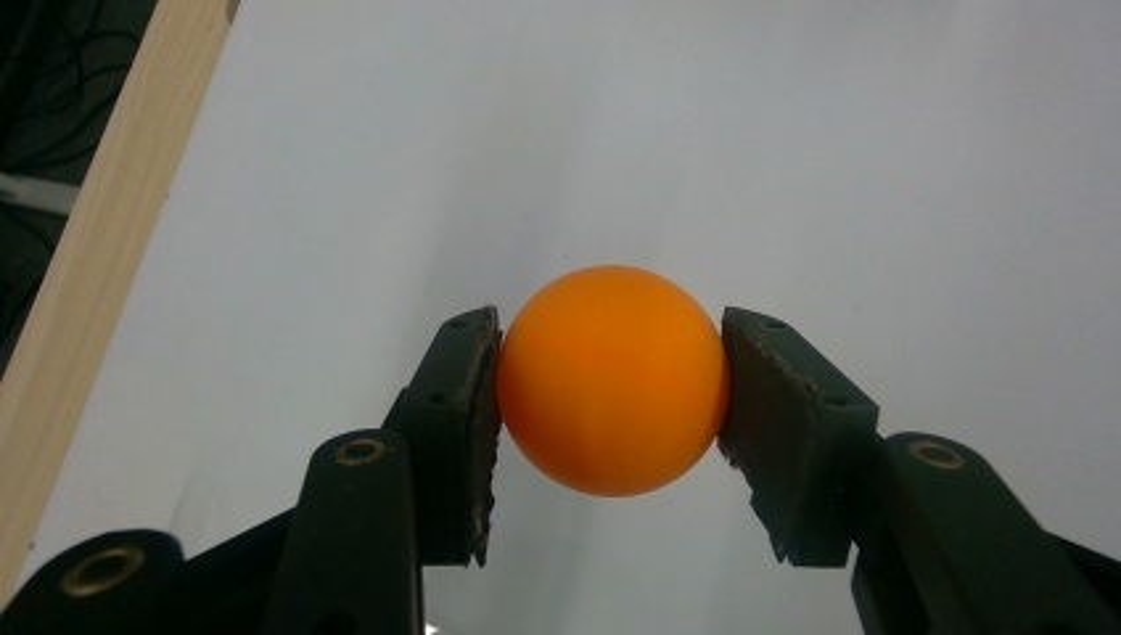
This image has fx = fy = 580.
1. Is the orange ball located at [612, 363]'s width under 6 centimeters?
Yes.
